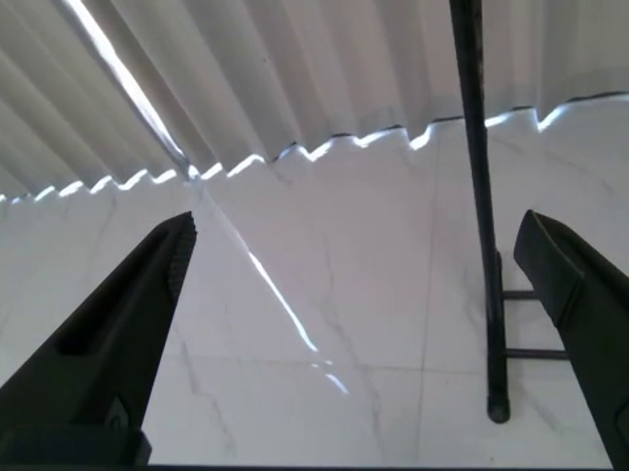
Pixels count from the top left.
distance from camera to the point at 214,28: 121.4 cm
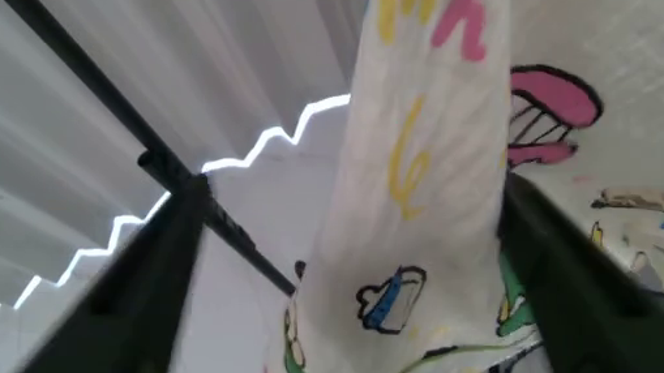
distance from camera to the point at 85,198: 127.9 cm
